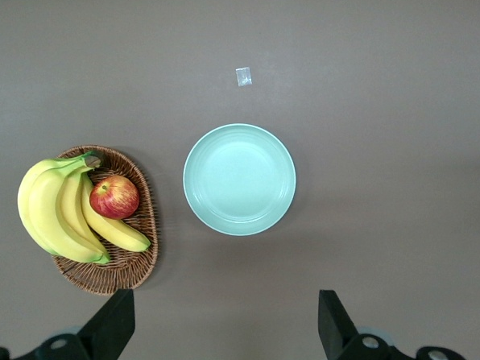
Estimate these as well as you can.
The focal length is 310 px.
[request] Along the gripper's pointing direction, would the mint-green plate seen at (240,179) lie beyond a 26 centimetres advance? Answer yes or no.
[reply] Yes
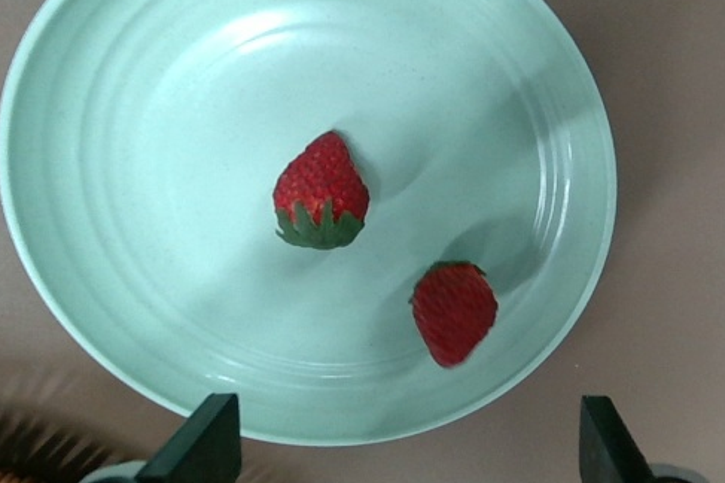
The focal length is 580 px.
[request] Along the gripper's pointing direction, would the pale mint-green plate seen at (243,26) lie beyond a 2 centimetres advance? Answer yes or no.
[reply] Yes
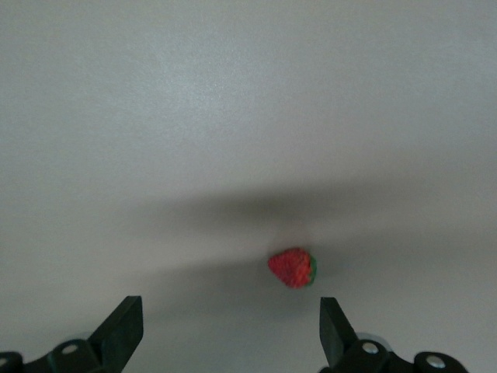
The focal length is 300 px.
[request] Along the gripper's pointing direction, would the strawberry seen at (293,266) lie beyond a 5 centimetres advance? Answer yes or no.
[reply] Yes
